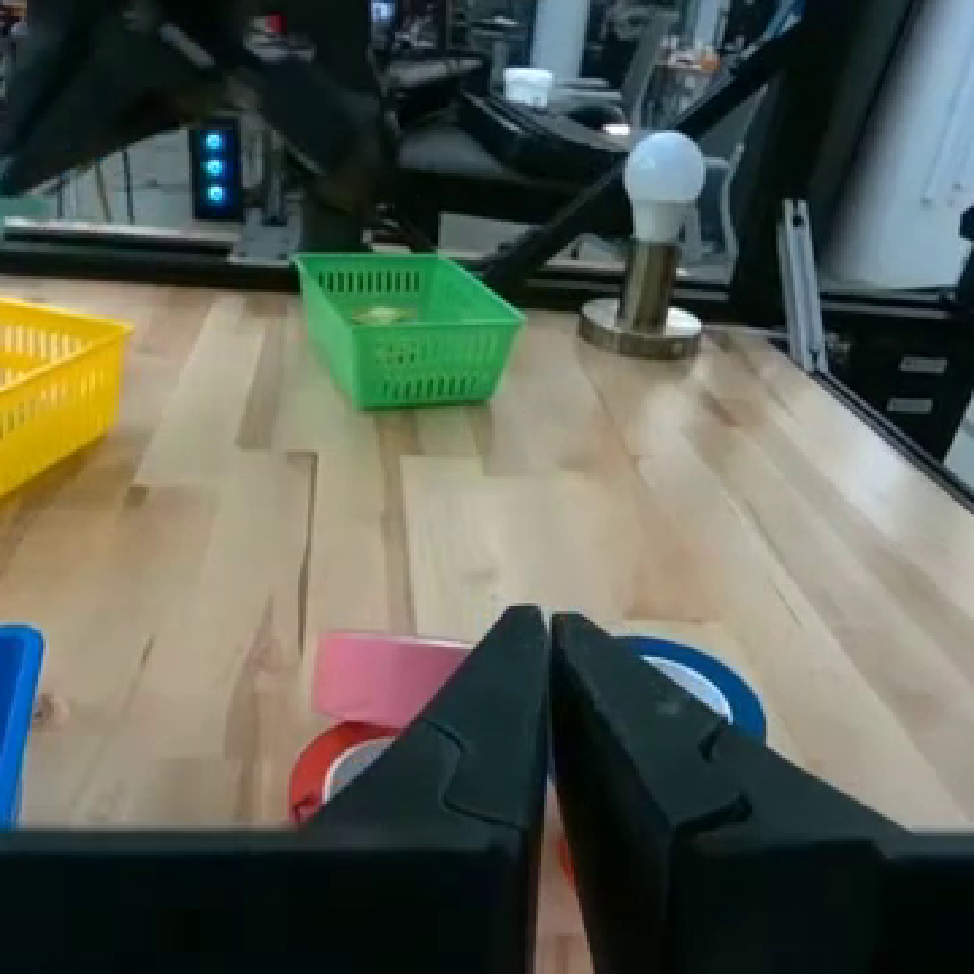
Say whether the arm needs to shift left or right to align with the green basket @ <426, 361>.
left
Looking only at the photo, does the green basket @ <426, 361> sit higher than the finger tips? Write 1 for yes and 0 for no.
1
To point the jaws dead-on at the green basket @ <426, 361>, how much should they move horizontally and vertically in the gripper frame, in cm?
left 3.7 / down 5.0
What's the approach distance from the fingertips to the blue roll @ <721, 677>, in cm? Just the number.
12.8
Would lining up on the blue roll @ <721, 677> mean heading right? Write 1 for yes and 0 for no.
1
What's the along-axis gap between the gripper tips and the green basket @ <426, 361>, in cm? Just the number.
43.0
